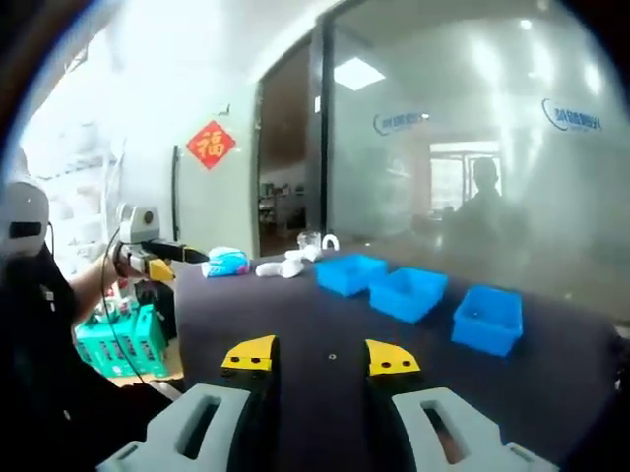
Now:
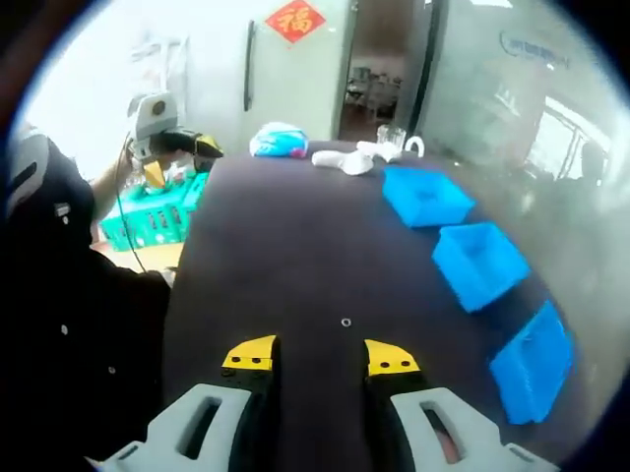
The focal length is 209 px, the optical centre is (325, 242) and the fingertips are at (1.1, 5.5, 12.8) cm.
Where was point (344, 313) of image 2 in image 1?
[328, 352]
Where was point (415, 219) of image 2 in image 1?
[350, 289]
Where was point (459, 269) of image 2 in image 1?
[392, 301]
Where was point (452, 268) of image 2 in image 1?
[388, 304]
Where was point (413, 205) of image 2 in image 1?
[344, 279]
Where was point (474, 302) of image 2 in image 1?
[415, 315]
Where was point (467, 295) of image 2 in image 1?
[407, 314]
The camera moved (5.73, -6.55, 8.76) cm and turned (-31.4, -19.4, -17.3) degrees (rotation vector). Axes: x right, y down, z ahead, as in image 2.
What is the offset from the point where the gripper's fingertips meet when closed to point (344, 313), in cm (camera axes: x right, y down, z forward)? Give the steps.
Match in image 1: (328, 352)
Lens distortion: too large to triangulate
Depth by eye: about 21.2 cm
Right of the camera: about 2.0 cm
Down from the camera: about 7.5 cm
From the fingertips = (right, down, depth) - fingertips = (2.0, 7.5, 21.2) - (1.1, 5.5, 12.8) = (0.9, 2.0, 8.4) cm
Is that point where the fingertips would close? no
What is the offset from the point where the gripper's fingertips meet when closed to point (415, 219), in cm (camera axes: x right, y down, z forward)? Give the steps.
Match in image 1: (350, 289)
Lens distortion: too large to triangulate
Depth by eye: about 31.9 cm
Right of the camera: about 14.8 cm
Down from the camera: about -3.8 cm
From the fingertips = (right, down, depth) - fingertips = (14.8, -3.8, 31.9) - (1.1, 5.5, 12.8) = (13.7, -9.3, 19.1) cm
Is that point where the fingertips would close? no
